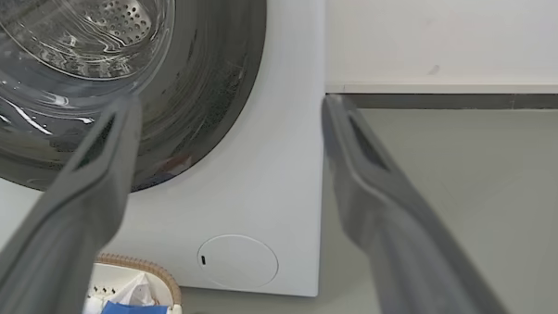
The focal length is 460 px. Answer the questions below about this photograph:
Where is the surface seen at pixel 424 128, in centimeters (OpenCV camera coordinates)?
(33.2, -6.9, 111.1)

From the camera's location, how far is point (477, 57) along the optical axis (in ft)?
3.64

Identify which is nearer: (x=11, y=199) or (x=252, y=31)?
(x=252, y=31)

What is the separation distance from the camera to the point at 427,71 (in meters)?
1.14

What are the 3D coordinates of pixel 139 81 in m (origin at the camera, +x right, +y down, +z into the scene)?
(-0.165, -0.089, 0.525)

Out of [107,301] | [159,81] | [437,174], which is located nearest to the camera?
[159,81]

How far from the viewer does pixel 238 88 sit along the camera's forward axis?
1.509 feet

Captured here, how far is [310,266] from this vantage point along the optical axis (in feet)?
2.19

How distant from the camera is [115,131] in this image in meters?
0.10

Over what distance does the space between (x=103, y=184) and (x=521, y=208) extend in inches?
36.40

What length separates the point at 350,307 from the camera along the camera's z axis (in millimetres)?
728

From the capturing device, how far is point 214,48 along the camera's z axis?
44.5cm

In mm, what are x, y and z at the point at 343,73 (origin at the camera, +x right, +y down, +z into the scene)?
(158, -209, 1162)

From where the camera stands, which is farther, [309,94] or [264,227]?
[264,227]

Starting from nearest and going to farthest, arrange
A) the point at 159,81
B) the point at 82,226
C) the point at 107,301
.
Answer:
1. the point at 82,226
2. the point at 159,81
3. the point at 107,301

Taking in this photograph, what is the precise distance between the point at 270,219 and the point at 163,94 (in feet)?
0.74

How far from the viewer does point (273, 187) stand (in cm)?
58.7

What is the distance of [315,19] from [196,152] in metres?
0.19

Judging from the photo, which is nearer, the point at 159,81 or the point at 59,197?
the point at 59,197

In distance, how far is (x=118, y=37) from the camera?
526 millimetres

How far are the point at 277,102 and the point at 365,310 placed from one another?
1.211ft

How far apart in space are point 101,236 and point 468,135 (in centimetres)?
109.9

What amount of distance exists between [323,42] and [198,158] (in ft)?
0.61
